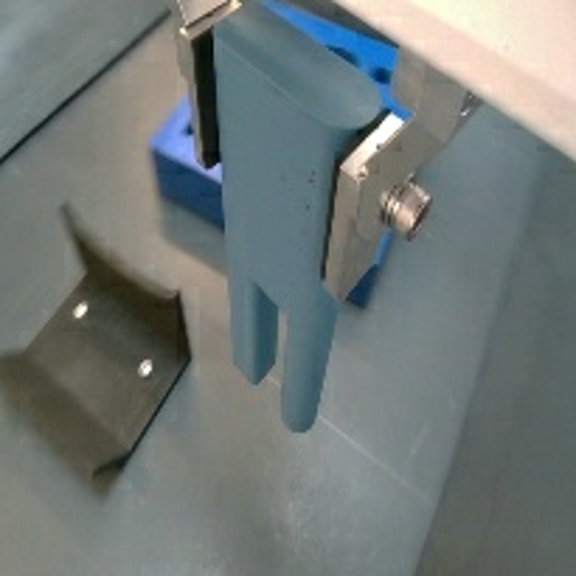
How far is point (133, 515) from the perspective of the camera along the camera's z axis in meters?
0.313

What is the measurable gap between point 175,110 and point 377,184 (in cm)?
36.8

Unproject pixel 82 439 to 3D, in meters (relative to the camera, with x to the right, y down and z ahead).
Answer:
(-0.148, 0.082, 0.307)

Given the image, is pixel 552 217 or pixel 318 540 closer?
pixel 318 540

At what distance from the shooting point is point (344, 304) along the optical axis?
0.403m

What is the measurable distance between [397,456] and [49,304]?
31.6cm

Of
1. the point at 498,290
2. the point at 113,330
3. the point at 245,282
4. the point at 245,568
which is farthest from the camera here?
the point at 498,290

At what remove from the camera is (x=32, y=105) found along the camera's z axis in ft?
1.560

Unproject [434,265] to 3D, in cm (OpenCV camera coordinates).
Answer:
(13.9, -1.6, 42.9)

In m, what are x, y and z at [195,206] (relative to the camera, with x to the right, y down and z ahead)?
(-0.093, -0.061, 0.432)

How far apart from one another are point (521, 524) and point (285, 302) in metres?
0.213

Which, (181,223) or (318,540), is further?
(181,223)

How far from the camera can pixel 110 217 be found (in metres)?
0.433

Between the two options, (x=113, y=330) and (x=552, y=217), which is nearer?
(x=113, y=330)

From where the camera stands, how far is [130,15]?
1.829 ft

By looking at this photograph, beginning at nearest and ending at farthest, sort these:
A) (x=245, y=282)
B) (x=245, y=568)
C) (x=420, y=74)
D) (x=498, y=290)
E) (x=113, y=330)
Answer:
(x=420, y=74)
(x=245, y=282)
(x=245, y=568)
(x=113, y=330)
(x=498, y=290)

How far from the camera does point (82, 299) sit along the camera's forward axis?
0.380 meters

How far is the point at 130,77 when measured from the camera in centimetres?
53.1

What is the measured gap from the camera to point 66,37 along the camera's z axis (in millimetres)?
504

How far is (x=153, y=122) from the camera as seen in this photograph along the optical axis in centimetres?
49.7

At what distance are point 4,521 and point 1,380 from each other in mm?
76

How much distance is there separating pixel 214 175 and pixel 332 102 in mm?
298

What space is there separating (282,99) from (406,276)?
0.328 meters
